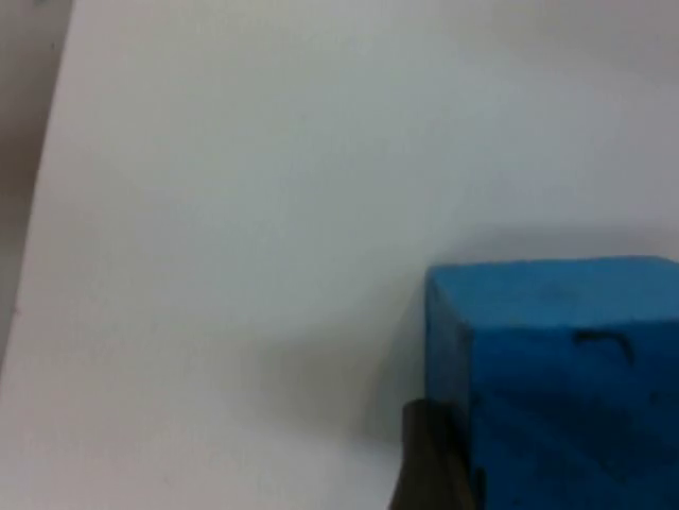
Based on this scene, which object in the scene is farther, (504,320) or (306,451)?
(306,451)

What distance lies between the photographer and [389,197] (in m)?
0.133

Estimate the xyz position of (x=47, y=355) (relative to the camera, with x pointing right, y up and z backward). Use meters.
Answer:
(-0.062, -0.017, -0.139)

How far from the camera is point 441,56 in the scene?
0.418 ft

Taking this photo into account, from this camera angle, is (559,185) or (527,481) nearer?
(527,481)

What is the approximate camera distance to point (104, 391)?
0.141m

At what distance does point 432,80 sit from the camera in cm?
12.8

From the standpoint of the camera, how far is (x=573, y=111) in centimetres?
12.9

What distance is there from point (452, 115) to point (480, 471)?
0.069 metres

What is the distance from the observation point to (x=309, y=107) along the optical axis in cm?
12.9

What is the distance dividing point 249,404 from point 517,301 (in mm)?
64

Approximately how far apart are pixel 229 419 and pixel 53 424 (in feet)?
0.126

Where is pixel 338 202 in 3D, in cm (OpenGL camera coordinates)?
(0.0, 1.5, -13.3)

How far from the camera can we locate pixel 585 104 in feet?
0.423

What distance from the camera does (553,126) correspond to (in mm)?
130

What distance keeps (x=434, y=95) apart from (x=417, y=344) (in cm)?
5.2

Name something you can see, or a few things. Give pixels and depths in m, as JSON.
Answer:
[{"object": "blue block", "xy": [557, 372], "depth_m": 0.094}]
